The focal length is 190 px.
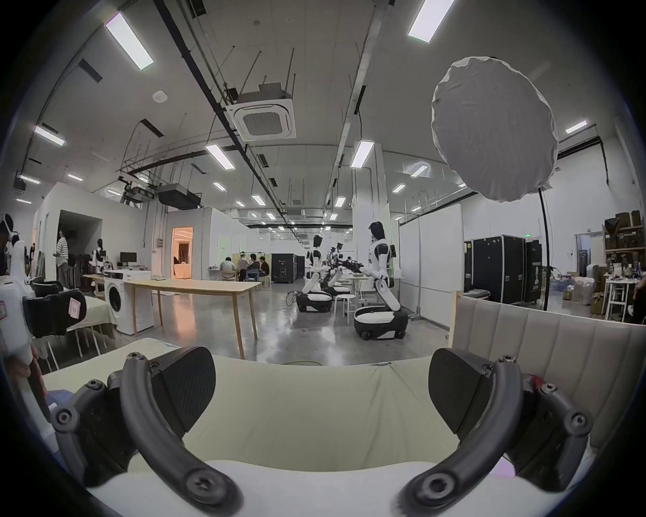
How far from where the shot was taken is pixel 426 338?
84.23 inches

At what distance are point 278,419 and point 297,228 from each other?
848.2cm

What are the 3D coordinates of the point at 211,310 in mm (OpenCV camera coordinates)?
(-2386, 1111, 3529)

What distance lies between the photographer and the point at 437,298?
8.348 ft

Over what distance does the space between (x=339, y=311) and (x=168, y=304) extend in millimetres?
4120

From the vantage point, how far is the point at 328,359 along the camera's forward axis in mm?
1801

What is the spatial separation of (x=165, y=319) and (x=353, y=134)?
6.984m

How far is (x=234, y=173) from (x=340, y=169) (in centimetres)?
449.7

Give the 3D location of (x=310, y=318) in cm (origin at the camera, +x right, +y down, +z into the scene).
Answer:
(-22.1, 107.6, 330.1)

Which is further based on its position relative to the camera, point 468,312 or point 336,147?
point 336,147

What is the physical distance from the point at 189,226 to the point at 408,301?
7.610 m

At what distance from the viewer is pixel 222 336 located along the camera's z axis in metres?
2.254

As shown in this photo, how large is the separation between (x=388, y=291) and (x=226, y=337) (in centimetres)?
226.9

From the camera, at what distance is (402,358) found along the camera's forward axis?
171.1 centimetres

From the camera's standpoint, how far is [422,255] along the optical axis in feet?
9.769

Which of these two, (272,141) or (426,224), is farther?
(272,141)

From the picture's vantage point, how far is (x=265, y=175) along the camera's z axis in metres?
8.064

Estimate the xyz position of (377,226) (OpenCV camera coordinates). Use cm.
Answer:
(72.2, -42.6, 245.1)

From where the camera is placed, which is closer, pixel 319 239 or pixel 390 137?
pixel 319 239

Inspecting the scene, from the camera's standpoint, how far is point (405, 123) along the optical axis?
446.1cm

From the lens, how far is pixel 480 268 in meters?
3.131

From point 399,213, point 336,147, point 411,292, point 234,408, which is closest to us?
point 234,408

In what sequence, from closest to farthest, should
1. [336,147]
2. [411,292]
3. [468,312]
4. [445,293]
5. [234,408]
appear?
[234,408] → [468,312] → [445,293] → [411,292] → [336,147]
